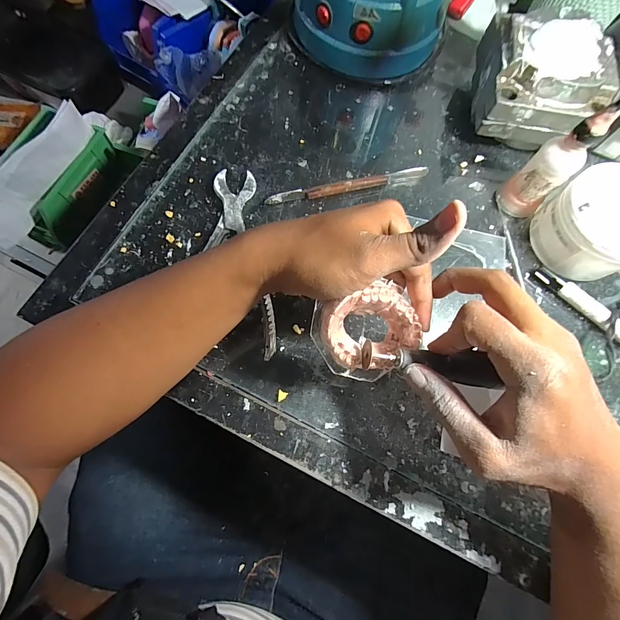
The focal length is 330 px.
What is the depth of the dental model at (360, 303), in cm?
24.6
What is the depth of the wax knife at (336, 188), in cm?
34.7
